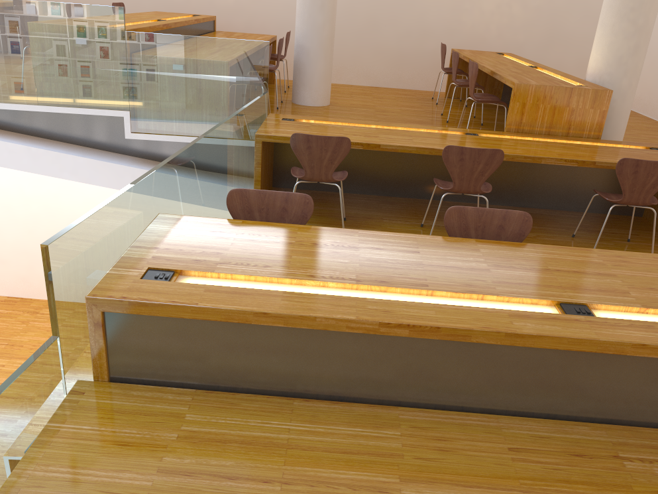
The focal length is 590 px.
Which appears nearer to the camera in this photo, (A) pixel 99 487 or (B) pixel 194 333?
(A) pixel 99 487

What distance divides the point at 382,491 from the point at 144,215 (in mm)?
1483

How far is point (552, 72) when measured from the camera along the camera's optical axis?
5.52 m

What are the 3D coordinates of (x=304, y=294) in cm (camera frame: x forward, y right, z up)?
(193, -8, -15)

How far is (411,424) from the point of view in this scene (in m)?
1.85

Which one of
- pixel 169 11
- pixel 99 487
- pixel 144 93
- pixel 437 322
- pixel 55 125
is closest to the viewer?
pixel 99 487

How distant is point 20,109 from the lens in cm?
461

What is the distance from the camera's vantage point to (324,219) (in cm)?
429

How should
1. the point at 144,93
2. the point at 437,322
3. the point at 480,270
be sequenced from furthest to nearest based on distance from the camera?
the point at 144,93 → the point at 480,270 → the point at 437,322

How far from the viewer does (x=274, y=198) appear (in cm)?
262

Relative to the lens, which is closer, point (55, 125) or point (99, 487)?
point (99, 487)

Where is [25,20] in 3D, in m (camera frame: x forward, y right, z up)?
(4.36, -2.26, 1.68)

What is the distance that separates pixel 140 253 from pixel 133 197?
303mm

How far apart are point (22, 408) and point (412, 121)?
16.3ft

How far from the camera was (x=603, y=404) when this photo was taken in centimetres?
191

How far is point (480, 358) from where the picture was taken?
6.11 ft

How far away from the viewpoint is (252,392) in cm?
195

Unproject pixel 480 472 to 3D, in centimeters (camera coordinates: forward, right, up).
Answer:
(168, 43, -64)

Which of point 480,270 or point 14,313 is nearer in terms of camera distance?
point 480,270

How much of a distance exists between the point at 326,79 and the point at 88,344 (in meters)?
4.88

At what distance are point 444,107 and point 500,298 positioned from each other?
187 inches

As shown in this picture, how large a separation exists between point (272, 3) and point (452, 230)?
6.18 m

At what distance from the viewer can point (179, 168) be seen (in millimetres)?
2810
